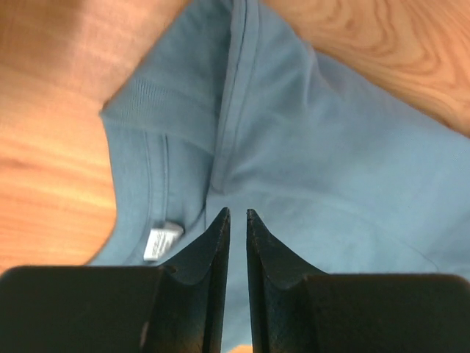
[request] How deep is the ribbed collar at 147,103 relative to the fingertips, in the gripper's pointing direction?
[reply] Approximately 3.0 centimeters.
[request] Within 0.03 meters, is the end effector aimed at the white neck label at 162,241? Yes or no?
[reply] No.
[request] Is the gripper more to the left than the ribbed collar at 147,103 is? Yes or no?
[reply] No.
